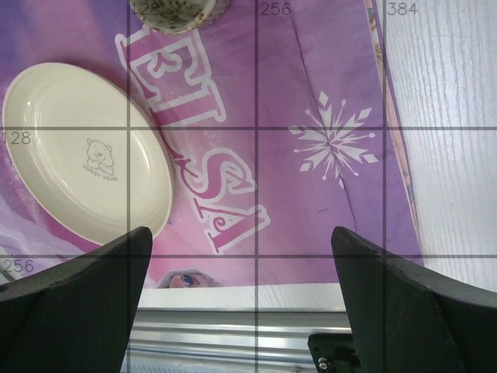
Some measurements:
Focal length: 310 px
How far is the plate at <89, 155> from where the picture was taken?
32.4 cm
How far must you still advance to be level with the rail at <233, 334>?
3.1 cm
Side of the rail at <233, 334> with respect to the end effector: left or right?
left
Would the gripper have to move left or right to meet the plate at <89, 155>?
left
